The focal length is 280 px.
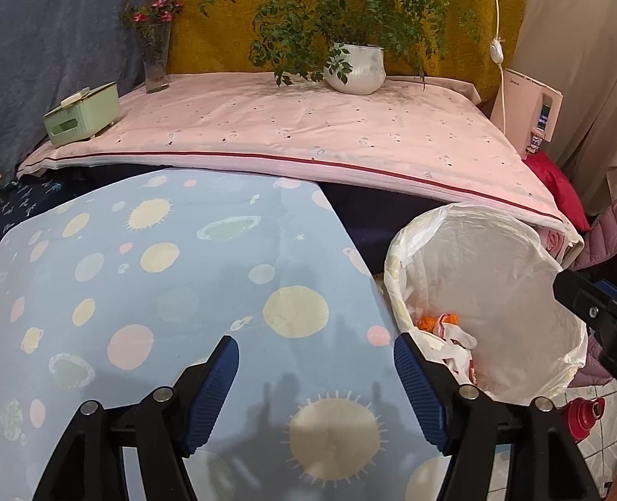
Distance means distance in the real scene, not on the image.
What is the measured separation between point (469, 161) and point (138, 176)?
0.549m

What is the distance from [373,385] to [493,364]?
0.951 ft

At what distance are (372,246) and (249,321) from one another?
1.439ft

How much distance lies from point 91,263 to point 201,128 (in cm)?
27.4

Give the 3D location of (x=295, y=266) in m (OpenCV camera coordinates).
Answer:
(-0.012, 0.015, 0.263)

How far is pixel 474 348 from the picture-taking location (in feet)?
1.217

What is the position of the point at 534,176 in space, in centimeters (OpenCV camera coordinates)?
(41.9, -14.4, 37.9)

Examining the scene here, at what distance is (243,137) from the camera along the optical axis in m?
0.381

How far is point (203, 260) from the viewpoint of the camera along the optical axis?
0.267 m

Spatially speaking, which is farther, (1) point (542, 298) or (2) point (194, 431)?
(1) point (542, 298)

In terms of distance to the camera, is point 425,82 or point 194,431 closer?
point 194,431

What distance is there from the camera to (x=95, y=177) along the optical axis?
599 mm

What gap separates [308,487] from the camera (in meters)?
0.130

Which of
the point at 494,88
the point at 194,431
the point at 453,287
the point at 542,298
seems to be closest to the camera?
the point at 194,431

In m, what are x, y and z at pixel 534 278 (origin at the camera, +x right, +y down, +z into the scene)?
(0.296, 0.033, 0.276)

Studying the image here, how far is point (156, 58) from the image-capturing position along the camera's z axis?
0.750 metres

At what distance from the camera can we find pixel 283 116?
1.561 feet

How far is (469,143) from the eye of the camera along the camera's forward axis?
45.7 centimetres

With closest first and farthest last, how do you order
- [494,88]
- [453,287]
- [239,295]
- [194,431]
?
[194,431], [239,295], [453,287], [494,88]

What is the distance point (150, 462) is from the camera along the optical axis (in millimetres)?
43

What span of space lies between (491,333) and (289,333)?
0.339 metres

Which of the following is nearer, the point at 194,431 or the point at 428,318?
the point at 194,431

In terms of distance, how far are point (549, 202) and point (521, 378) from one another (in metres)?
0.273
